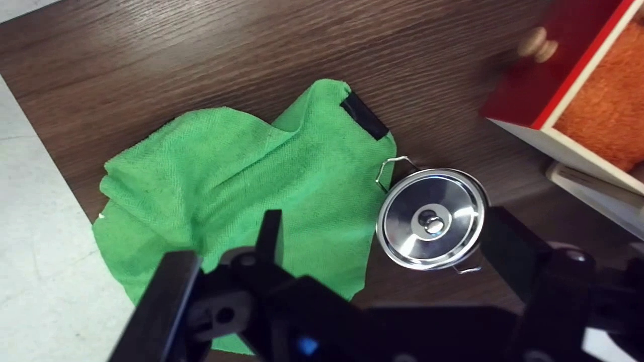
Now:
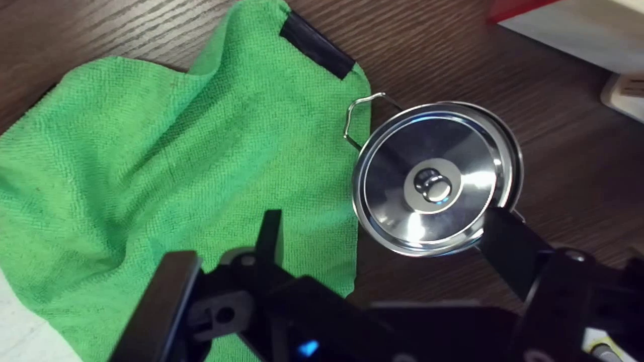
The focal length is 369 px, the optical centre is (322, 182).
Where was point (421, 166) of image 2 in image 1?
[425, 208]
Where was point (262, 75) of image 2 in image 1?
[324, 131]
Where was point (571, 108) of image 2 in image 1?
[526, 178]
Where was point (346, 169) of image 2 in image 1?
[370, 202]
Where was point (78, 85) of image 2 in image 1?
[198, 124]
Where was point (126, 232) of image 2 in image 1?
[203, 229]
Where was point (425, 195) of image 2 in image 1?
[426, 228]
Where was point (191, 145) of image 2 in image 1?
[263, 172]
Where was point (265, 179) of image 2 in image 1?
[311, 201]
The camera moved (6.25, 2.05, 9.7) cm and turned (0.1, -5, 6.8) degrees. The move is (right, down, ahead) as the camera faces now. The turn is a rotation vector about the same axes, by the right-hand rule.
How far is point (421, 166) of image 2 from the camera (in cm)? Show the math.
In image 1: (425, 208)
Lens distortion: small
Without the rotation = (425, 208) rotated by (-0.1, 5, -6.8) degrees = (463, 195)
Shift in x = 463 − 421 = 42 px
Pixels from centre = 463 − 322 = 141 px
Depth = (focal length × move right − pixels from centre × move ahead) / shift = (369 × 6.25 − 141 × 9.7) / 42 = (2306.25 − 1367.7) / 42 = 938.55 / 42 = 22.3 cm
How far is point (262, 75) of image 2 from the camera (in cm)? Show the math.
In image 1: (324, 131)
Lens distortion: small
Without the rotation = (324, 131) rotated by (-0.1, 5, -6.8) degrees = (350, 130)
Shift in x = 350 − 262 = 88 px
Pixels from centre = 350 − 322 = 28 px
Depth = (focal length × move right − pixels from centre × move ahead) / shift = (369 × 6.25 − 28 × 9.7) / 88 = (2306.25 − 271.6) / 88 = 2034.65 / 88 = 23.1 cm
